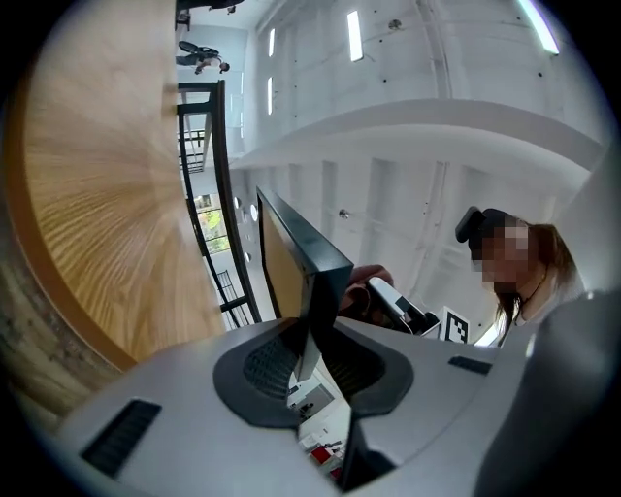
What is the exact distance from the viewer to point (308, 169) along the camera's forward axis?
4.43 metres

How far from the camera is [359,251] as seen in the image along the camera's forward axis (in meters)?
3.79

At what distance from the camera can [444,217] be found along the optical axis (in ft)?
6.24

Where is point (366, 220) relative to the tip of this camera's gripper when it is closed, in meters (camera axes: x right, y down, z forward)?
(1.324, -0.679, 3.257)

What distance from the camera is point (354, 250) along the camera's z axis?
3.94 meters

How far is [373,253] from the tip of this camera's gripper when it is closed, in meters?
3.69

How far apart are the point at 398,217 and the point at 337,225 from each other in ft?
5.98

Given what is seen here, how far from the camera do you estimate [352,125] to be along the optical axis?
125.7cm

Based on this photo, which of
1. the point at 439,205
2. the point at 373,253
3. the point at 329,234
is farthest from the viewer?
the point at 329,234

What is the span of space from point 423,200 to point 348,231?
2029 millimetres

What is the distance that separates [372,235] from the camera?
335.5 cm

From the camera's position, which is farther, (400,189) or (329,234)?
(329,234)

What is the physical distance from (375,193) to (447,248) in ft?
5.94

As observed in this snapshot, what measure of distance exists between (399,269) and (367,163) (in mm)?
2454

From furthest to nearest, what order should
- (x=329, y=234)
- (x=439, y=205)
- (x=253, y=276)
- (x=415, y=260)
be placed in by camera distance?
(x=253, y=276) → (x=329, y=234) → (x=415, y=260) → (x=439, y=205)

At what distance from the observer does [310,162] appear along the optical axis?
13.950 feet

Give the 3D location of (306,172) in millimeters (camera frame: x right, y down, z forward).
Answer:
(-143, -2454, 4528)

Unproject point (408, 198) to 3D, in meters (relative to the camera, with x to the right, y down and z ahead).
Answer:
(1.859, -0.917, 2.410)

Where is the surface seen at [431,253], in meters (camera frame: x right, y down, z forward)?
(2.191, 0.125, 2.238)

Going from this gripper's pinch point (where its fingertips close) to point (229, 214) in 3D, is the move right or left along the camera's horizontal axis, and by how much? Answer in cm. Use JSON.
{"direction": "left", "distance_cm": 54.5}

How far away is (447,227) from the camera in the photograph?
190.6 cm

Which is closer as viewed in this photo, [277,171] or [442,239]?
[442,239]

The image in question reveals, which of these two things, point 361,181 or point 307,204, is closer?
point 361,181

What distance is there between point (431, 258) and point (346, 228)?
2.20 metres

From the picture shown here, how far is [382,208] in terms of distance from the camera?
2942 mm

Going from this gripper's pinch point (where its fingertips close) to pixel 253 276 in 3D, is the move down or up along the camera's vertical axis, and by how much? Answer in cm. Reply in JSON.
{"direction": "down", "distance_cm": 169.7}

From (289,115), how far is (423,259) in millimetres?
5950
